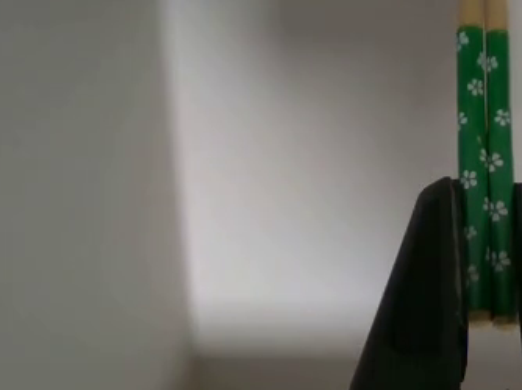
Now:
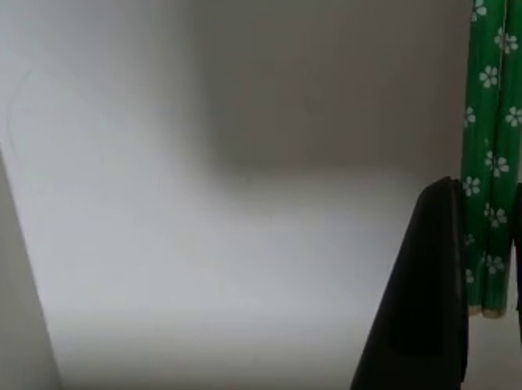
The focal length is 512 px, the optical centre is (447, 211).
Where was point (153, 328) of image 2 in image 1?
[264, 306]
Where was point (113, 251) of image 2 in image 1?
[245, 254]
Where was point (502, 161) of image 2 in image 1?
moved
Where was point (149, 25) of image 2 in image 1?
[278, 122]
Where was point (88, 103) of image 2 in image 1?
[241, 165]
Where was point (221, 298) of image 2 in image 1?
[307, 285]
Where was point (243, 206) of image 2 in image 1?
[323, 224]
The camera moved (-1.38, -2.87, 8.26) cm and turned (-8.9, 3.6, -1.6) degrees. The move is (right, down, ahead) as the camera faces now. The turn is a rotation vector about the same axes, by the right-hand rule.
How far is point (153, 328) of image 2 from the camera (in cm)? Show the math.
Match in image 1: (264, 306)
Lens distortion: small
Corrected for the turn = (264, 306) rotated by (8.9, -3.6, 1.6) degrees = (229, 221)
Disparity in y = 221 - 328 = -107 px
Pixels from centre = 221 - 211 = 10 px
Depth = (focal length · move down - pixels from centre · move ahead) / disparity = (512 · (-2.87) - 10 · 8.26) / (-107) = (-1469.44 - 82.6) / (-107) = -1552.04 / (-107) = 14.5 cm
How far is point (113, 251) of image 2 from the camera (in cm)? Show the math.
Match in image 1: (245, 254)
Lens distortion: small
Corrected for the turn = (245, 254) rotated by (8.9, -3.6, 1.6) degrees = (207, 168)
Disparity in x = 207 - 113 = 94 px
Pixels from centre = 207 - 447 = -240 px
Depth = (focal length · move right - pixels from centre · move ahead) / disparity = (512 · (-1.38) - (-240) · 8.26) / 94 = (-706.56 - (-1982.4)) / 94 = 1275.84 / 94 = 13.6 cm
